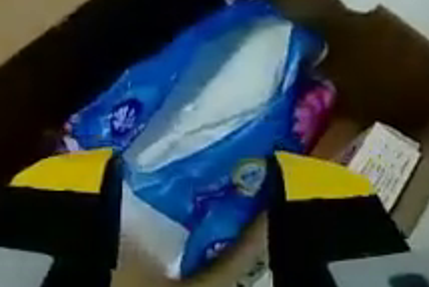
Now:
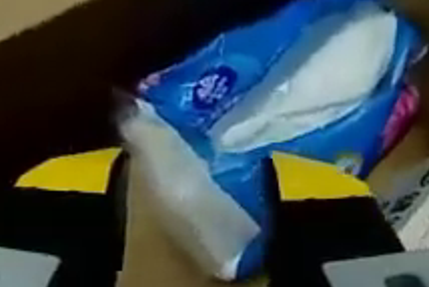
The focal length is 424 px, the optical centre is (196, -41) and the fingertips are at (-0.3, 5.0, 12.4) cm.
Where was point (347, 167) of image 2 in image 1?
[253, 172]
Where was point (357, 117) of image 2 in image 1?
[254, 125]
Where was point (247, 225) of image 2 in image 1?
[178, 231]
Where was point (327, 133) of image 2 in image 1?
[230, 142]
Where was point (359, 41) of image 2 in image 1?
[258, 52]
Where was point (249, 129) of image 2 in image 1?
[160, 148]
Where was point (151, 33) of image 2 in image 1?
[73, 74]
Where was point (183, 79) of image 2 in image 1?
[101, 113]
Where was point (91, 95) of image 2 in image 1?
[26, 140]
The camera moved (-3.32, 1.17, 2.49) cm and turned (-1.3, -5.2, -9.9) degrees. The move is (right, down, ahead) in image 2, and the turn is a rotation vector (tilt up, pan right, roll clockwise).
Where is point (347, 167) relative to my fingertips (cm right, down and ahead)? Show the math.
Match in image 1: (253, 172)
Lens distortion: too large to triangulate
Estimated depth: about 13.7 cm
Right of the camera: about 5.6 cm
Down from the camera: about 7.7 cm
From the fingertips = (right, down, depth) - fingertips = (5.6, 7.7, 13.7) - (-0.3, 5.0, 12.4) = (5.9, 2.7, 1.3) cm
Is that point where the fingertips would close? no
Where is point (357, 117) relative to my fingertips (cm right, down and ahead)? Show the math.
Match in image 1: (254, 125)
Lens distortion: too large to triangulate
Estimated depth: about 14.4 cm
Right of the camera: about 6.1 cm
Down from the camera: about 5.9 cm
From the fingertips = (right, down, depth) - fingertips = (6.1, 5.9, 14.4) - (-0.3, 5.0, 12.4) = (6.4, 0.9, 2.0) cm
Is that point where the fingertips would close? no
